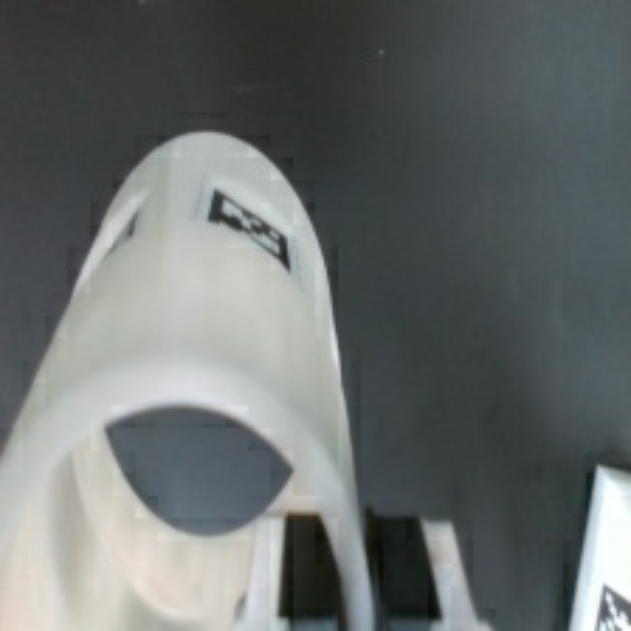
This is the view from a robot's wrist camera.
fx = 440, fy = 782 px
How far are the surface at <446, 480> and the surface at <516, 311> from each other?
0.064 m.
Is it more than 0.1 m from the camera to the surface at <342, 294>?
Yep.
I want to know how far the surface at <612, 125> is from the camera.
0.230 m.
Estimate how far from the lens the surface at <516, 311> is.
0.238 m.
